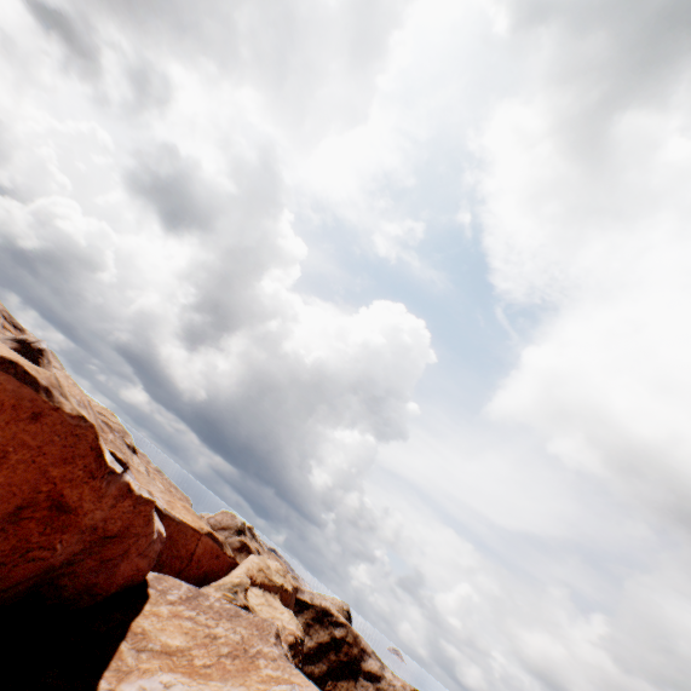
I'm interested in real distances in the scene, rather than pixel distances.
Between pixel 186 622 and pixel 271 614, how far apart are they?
52.6ft

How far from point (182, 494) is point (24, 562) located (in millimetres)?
58969

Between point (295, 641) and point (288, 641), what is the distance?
32.6 inches

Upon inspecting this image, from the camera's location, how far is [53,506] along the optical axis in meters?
14.6

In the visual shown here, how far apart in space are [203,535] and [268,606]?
875cm

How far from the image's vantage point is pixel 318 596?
52175mm

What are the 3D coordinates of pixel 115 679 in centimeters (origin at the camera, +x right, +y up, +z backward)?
(-987, -1422, -1681)

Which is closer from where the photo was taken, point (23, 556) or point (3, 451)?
point (3, 451)

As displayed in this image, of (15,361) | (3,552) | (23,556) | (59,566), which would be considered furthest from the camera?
(59,566)

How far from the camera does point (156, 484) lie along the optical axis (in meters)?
43.5

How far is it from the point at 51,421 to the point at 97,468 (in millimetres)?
3668

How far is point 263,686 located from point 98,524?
11.1m

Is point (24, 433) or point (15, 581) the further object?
point (15, 581)

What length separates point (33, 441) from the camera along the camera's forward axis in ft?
40.1

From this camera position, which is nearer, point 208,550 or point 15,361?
point 15,361

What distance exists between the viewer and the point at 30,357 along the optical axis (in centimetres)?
2565

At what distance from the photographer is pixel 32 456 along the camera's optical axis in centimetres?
1250

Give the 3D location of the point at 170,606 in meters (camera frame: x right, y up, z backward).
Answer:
(-10.47, -15.43, -23.25)

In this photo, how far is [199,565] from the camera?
3634 cm

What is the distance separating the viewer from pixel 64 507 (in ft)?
49.3

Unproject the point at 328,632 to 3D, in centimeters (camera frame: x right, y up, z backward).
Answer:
(-207, -3230, -4521)

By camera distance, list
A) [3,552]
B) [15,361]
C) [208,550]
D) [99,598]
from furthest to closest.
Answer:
[208,550], [99,598], [3,552], [15,361]

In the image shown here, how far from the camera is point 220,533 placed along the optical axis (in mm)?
54248
